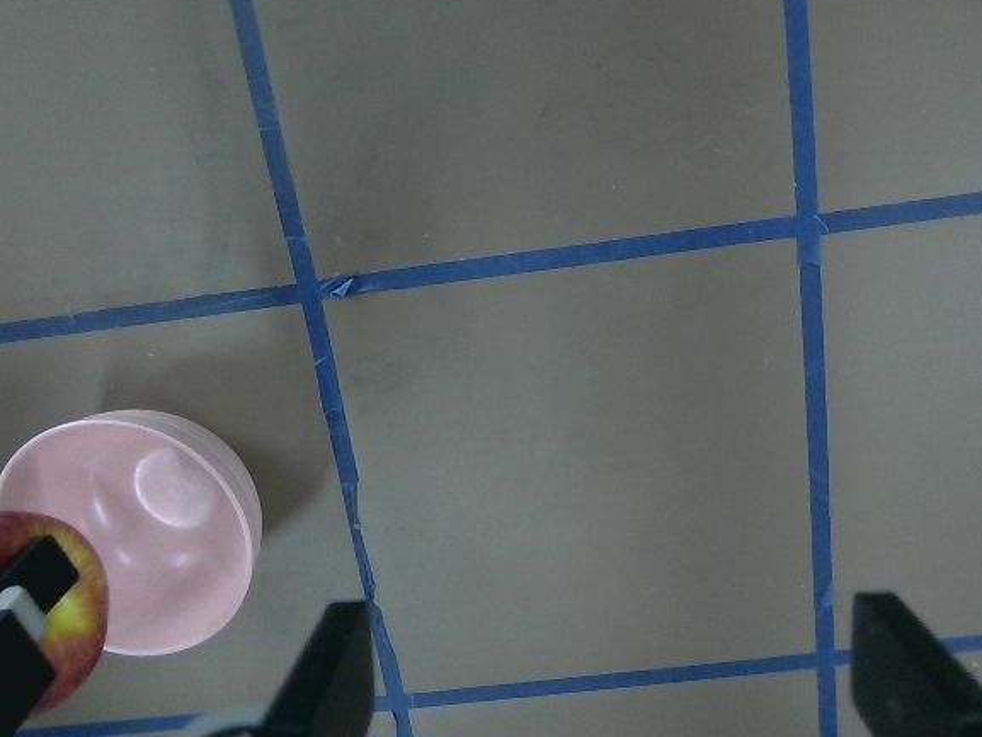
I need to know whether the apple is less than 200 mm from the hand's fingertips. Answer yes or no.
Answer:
no
